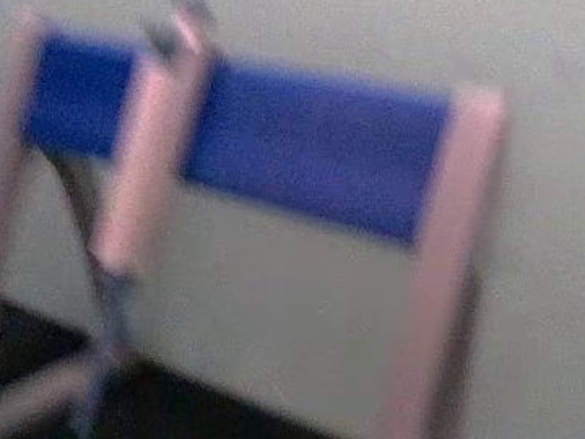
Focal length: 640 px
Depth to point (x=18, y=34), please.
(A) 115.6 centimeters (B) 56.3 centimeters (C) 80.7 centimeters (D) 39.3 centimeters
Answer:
D
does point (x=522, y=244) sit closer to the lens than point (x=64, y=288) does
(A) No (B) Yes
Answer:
B
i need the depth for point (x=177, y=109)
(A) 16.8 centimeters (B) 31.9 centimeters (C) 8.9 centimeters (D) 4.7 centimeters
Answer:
B
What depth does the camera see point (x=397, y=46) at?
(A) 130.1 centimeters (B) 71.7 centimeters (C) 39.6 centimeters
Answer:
C
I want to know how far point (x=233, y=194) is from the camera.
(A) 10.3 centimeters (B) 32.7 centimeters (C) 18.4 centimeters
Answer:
B
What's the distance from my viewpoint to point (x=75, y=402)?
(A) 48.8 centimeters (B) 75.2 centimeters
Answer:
A
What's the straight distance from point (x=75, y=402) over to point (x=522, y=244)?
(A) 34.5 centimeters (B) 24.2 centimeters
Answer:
A
